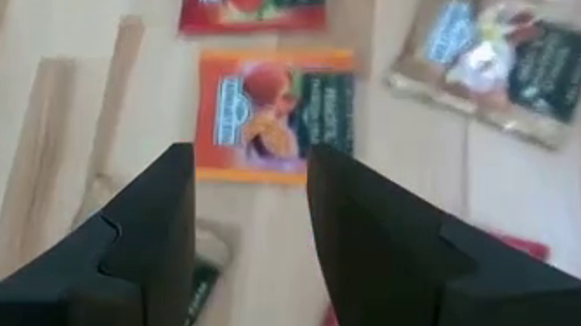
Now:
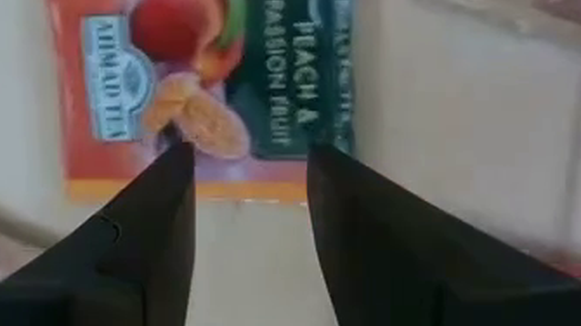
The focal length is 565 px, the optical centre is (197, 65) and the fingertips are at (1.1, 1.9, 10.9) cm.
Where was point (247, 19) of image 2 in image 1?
[302, 86]
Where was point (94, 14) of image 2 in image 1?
[225, 80]
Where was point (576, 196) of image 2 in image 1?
[468, 185]
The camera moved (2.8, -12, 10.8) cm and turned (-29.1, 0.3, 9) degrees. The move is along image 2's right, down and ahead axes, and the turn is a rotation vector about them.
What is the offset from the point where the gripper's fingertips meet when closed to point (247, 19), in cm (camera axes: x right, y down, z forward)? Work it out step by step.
Match in image 1: (302, 86)
Lens distortion: small
With the camera's turn undone = (302, 86) rotated by (29.1, -0.3, -9) degrees = (290, -241)
Shift in y = -241 − 19 = -260 px
Pixels from centre = -241 − 65 = -306 px
Depth = (focal length × move down − pixels from centre × move ahead) ÷ shift = (565 × (-12) − (-306) × 10.8) ÷ (-260) = (-6780 − (-3304.8)) ÷ (-260) = -3475.2 ÷ (-260) = 13.4 cm
Right of the camera = (x − centre x) × depth ÷ focal length = (247 − 197) × 13.4 ÷ 565 = 1.2 cm
Down from the camera = (y − centre y) × depth ÷ focal length = (19 − 65) × 13.4 ÷ 565 = -1.1 cm
From the fingertips = (right, down, depth) − fingertips = (1.2, -1.1, 13.4) − (1.1, 1.9, 10.9) = (0.1, -3.0, 2.5) cm
Would the fingertips close on that exact spot? no
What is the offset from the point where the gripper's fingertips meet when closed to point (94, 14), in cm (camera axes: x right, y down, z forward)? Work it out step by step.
Match in image 1: (225, 80)
Lens distortion: small
With the camera's turn undone = (225, 80) rotated by (29.1, -0.3, -9) degrees = (203, -234)
Shift in y = -234 − 14 = -248 px
Pixels from centre = -234 − 65 = -299 px
Depth = (focal length × move down − pixels from centre × move ahead) ÷ shift = (565 × (-12) − (-299) × 10.8) ÷ (-248) = (-6780 − (-3229.2)) ÷ (-248) = -3550.8 ÷ (-248) = 14.3 cm
Right of the camera = (x − centre x) × depth ÷ focal length = (94 − 197) × 14.3 ÷ 565 = -2.6 cm
Down from the camera = (y − centre y) × depth ÷ focal length = (14 − 65) × 14.3 ÷ 565 = -1.3 cm
From the fingertips = (right, down, depth) − fingertips = (-2.6, -1.3, 14.3) − (1.1, 1.9, 10.9) = (-3.7, -3.2, 3.4) cm
Would the fingertips close on that exact spot? no
